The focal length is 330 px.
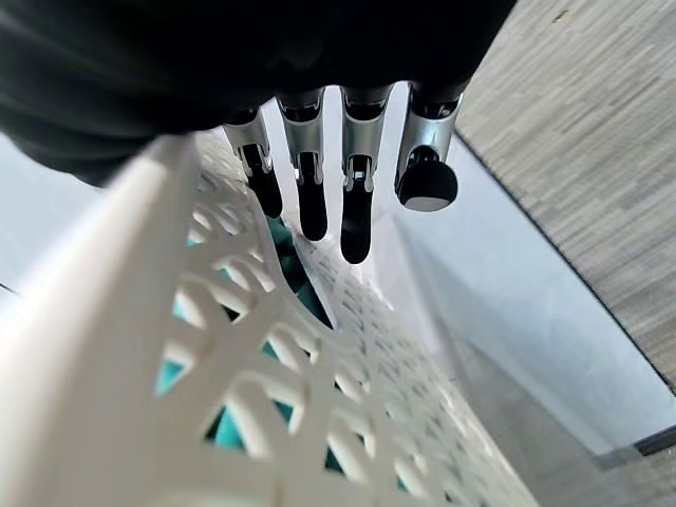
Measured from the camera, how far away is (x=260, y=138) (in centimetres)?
15.5

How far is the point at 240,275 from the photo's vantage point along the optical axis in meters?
0.093

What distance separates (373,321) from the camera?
0.176 metres

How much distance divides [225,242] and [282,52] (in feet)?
0.194

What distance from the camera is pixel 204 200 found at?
0.104 meters

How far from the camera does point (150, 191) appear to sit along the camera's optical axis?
75mm

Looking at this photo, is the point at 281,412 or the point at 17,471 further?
the point at 281,412

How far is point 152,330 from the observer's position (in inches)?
2.43

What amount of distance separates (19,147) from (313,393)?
0.091m

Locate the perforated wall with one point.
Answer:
(264, 370)

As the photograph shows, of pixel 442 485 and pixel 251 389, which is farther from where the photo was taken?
pixel 442 485

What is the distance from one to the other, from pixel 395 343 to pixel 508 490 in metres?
0.078

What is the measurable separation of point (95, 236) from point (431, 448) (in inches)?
4.32

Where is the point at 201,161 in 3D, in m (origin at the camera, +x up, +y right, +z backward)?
(0.036, -0.040, -0.111)

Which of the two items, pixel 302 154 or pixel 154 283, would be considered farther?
pixel 302 154

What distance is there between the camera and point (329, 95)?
0.456m

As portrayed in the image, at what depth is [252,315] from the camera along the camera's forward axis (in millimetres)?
84

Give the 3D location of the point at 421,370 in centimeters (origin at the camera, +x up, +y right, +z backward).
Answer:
(-5.7, 5.6, -18.9)
